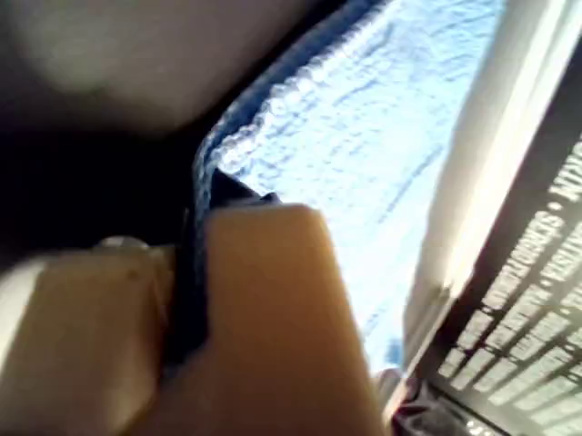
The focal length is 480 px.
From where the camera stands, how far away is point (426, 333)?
66.3 centimetres

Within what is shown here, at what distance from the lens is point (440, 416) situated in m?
1.188

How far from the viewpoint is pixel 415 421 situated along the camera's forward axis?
115.9 cm
